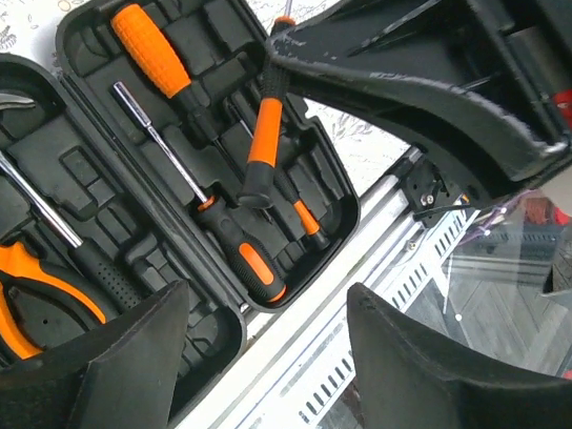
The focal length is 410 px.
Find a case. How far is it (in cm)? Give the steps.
Location: (76, 145)
Endpoints: (65, 17), (283, 307)
Apparent size = sqrt((283 - 65)**2 + (307 - 17)**2) = 363 px
Real size ~ 25.0 cm
Depth = focal length * real size / apparent size = 410 * 25.0 / 363 = 28.2 cm
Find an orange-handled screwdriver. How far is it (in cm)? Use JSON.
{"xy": [260, 171], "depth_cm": 16.8}
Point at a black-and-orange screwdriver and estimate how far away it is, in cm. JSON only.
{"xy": [248, 259], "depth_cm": 31.3}
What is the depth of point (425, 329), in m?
0.097
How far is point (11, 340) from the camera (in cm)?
24.0
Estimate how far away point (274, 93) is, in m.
0.180
